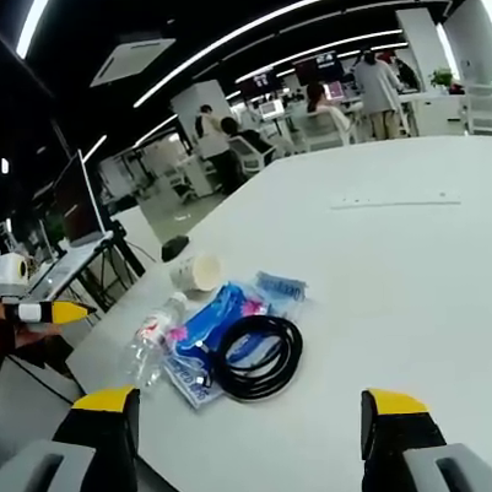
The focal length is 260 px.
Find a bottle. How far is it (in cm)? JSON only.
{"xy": [141, 361], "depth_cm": 38.4}
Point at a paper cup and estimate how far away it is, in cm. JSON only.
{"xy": [194, 274], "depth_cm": 43.9}
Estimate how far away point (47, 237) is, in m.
1.093
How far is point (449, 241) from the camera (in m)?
0.308
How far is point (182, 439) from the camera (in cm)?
24.4
